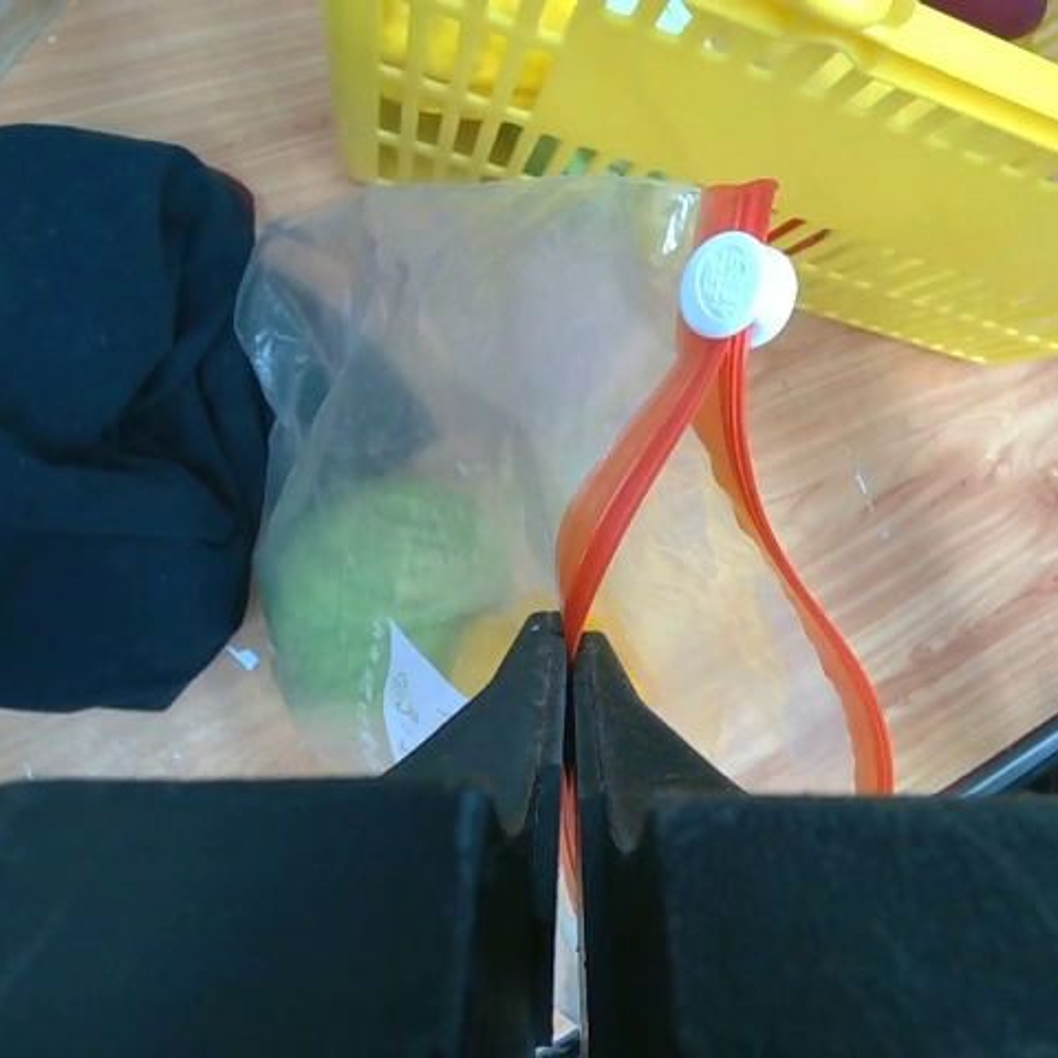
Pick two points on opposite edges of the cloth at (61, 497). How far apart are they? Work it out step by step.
True span: about 20.0 cm
Opposite edges: (61, 128), (61, 708)
Span in pixels = 708 - 128 = 580 px
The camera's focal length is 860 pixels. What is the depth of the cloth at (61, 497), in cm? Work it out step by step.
Depth = focal length * true span / span in pixels = 860 * 20.0 / 580 = 29.7 cm
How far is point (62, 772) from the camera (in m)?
0.35
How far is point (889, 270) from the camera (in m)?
0.37
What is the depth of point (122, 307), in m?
0.29
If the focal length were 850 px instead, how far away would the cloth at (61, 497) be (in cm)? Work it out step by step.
Depth = focal length * true span / span in pixels = 850 * 20.0 / 580 = 29.3 cm
